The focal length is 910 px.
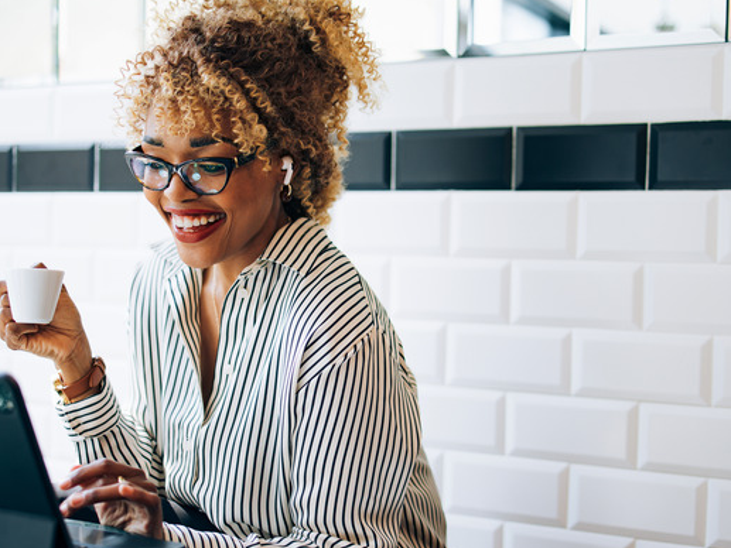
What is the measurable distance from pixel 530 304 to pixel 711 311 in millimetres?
361

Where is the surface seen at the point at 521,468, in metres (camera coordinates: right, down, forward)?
(0.34, 0.42, 1.99)

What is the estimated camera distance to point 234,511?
143 centimetres

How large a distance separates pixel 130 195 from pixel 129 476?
54.7 inches

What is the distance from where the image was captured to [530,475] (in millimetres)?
1979

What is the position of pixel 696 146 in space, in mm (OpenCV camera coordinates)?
(661, -256, 1834)

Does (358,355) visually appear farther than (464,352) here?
No

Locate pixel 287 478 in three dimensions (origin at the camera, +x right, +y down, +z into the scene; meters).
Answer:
(-0.12, 0.31, 1.39)

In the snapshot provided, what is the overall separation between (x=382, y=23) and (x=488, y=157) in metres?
0.43

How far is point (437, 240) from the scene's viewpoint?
2.06 metres

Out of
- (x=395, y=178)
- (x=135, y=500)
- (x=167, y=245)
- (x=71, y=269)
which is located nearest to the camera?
(x=135, y=500)

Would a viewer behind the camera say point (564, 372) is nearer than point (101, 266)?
Yes

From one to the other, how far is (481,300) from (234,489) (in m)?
0.80

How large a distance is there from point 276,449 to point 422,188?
34.1 inches

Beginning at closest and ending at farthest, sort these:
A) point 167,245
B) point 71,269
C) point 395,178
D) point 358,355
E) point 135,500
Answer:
point 135,500
point 358,355
point 167,245
point 395,178
point 71,269

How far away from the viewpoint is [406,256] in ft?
6.88

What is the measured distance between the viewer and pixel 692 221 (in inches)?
72.5

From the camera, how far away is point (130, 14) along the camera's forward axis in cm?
248

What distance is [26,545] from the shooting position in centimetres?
81

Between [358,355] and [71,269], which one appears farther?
[71,269]

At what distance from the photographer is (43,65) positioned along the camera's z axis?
2583mm

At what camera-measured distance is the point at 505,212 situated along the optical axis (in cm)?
199

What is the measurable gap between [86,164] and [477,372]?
1.20 m
